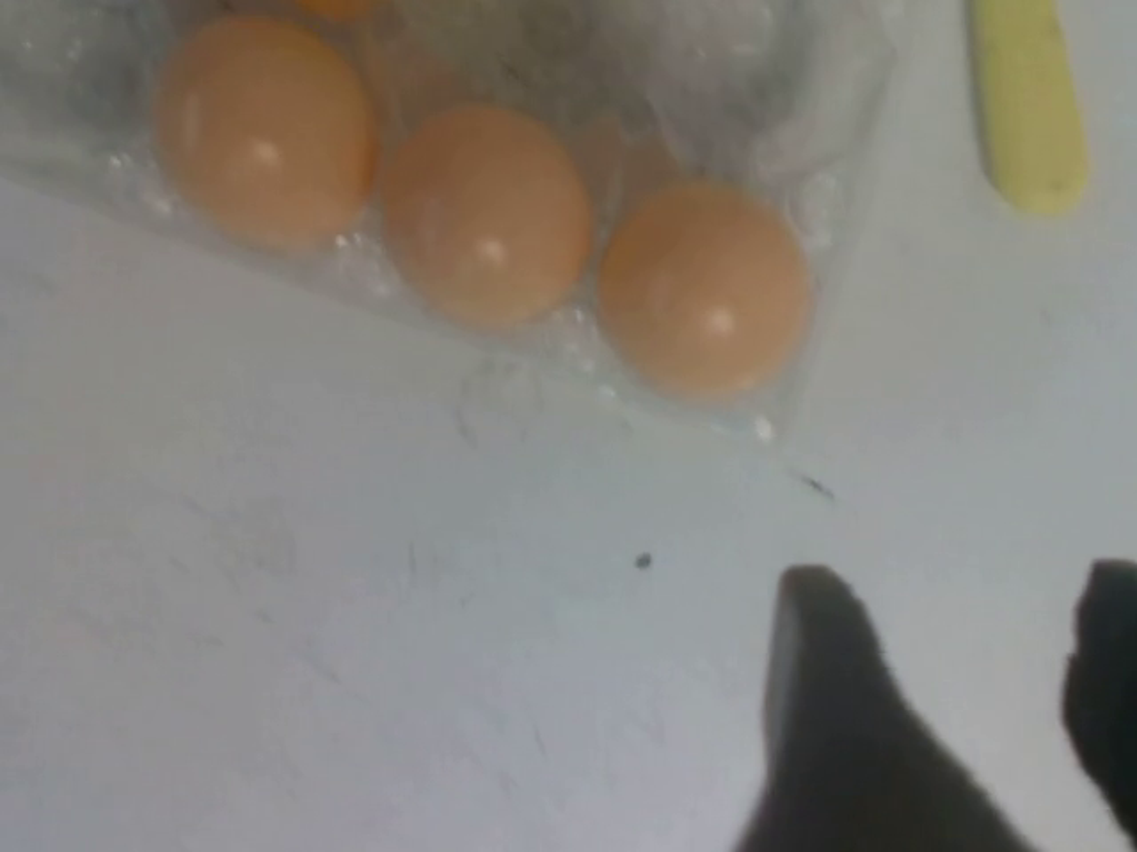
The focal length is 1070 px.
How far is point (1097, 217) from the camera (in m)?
0.260
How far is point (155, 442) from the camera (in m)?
0.273
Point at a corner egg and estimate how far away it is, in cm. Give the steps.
Pixel: (706, 286)
Edge pixels: (627, 211), (782, 366)
Size in pixels = sqrt((782 - 627)^2 + (366 - 211)^2) = 219 px
Actual size ≈ 4.6 cm
Distance = focal length * actual size / size in pixels = 1070 * 4.6 / 219 = 22.5 cm
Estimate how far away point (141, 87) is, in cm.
25.6
